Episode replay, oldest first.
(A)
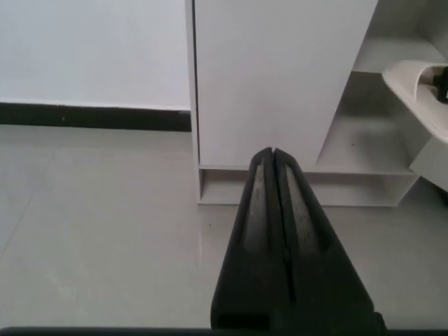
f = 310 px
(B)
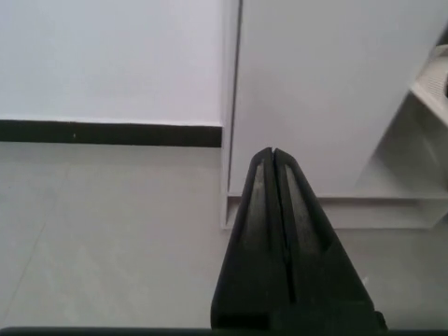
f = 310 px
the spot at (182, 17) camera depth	62 cm.
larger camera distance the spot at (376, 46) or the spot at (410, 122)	The spot at (410, 122).
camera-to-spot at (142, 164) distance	82 cm.
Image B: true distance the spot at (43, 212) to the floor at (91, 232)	13 cm.
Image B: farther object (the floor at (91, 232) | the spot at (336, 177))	The floor at (91, 232).
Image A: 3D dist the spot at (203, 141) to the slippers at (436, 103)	40 cm.
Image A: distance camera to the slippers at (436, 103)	39 cm.
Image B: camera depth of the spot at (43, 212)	72 cm.
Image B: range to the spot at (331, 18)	35 cm.
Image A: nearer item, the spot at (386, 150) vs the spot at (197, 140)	The spot at (197, 140).
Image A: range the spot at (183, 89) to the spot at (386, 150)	56 cm.
